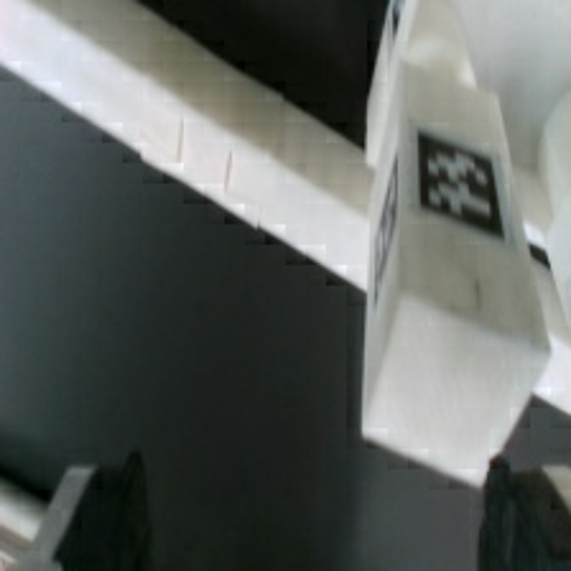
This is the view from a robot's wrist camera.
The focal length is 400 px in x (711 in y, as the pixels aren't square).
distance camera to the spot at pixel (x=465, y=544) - 0.28 m.
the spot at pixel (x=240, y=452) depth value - 0.28 m.
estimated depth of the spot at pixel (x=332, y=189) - 0.17 m.
